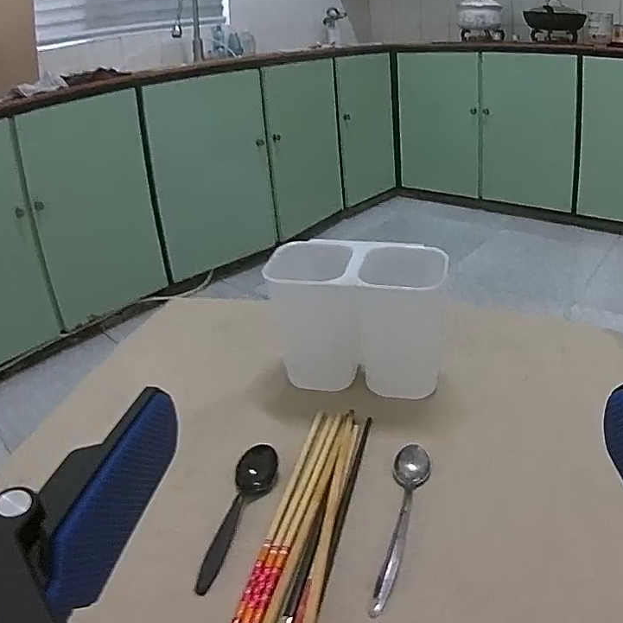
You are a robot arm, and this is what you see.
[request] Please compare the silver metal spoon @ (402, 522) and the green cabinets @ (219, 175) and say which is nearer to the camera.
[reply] The silver metal spoon
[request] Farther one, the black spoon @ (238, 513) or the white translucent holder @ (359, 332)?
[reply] The white translucent holder
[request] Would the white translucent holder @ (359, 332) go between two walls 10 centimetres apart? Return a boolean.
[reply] False
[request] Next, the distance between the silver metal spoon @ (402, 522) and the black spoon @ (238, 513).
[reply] 11.8 centimetres
